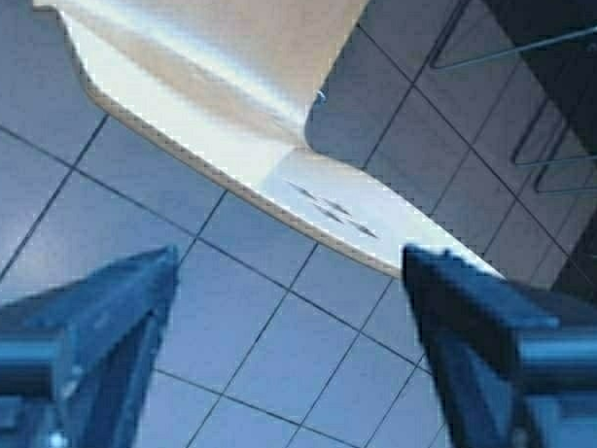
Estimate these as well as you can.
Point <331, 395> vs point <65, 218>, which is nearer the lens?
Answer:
point <65, 218>
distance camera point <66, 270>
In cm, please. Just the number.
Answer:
106
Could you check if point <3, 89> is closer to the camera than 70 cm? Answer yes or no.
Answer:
No
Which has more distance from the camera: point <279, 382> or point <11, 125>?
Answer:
point <279, 382>
